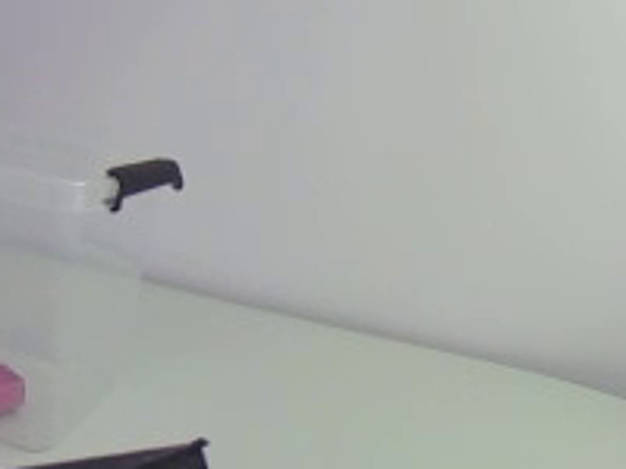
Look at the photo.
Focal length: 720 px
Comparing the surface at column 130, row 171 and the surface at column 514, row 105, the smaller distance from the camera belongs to the surface at column 130, row 171.
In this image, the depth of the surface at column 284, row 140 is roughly 0.79 m.
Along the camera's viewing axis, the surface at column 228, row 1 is 0.77 m out.
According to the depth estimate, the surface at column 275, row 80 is 0.78 m from the camera.
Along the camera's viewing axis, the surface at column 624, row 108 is 0.73 m out.
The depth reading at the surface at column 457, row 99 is 0.75 m.
